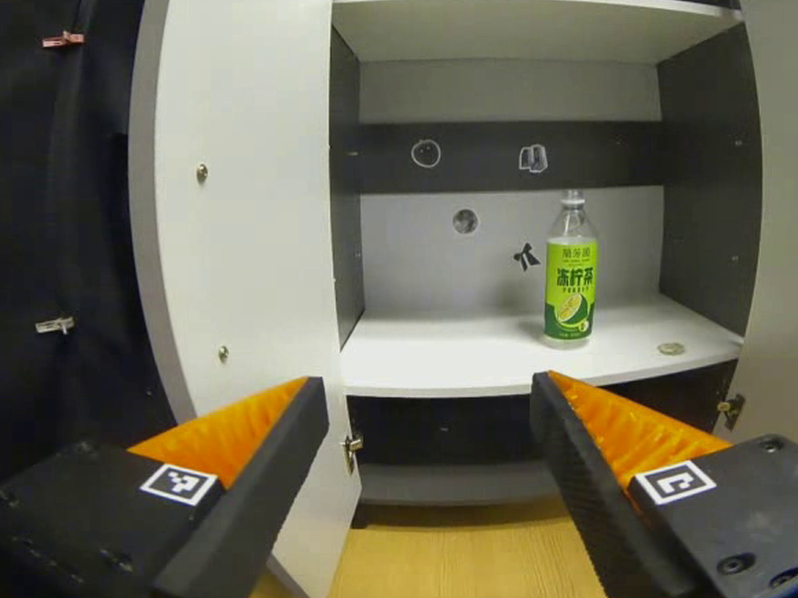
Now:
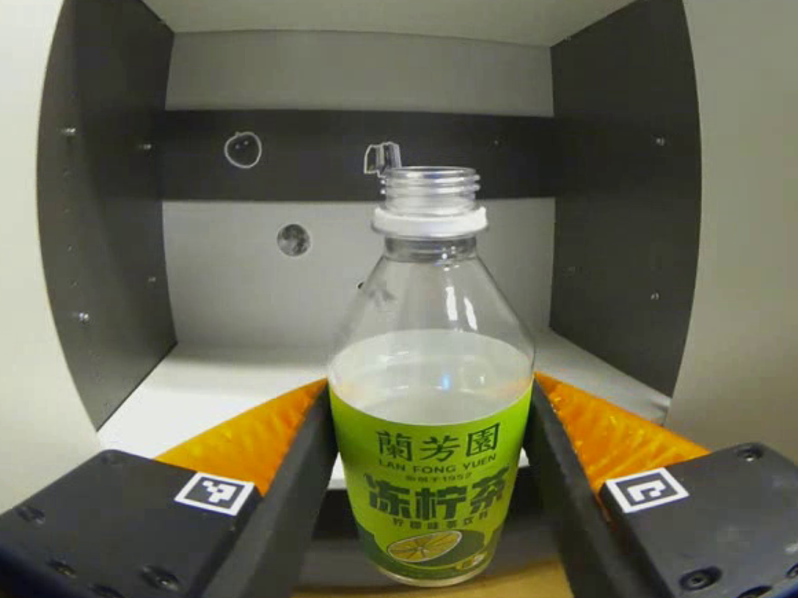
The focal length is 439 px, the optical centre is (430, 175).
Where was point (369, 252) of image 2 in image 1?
[523, 229]
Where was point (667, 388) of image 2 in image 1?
[740, 333]
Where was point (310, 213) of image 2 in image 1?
[477, 201]
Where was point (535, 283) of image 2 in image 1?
[649, 252]
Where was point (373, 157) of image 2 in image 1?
[525, 156]
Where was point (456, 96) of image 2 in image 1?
[585, 108]
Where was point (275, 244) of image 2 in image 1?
[451, 224]
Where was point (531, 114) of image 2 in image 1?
[644, 119]
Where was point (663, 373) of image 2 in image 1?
[738, 321]
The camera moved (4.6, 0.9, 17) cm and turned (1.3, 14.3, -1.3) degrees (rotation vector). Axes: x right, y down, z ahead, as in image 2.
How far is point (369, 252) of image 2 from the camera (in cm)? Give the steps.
Match in image 1: (523, 229)
Lens distortion: too large to triangulate
Depth ≈ 51.5 cm
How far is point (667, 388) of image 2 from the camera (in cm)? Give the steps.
Match in image 1: (740, 333)
Lens distortion: too large to triangulate
Depth ≈ 33.0 cm
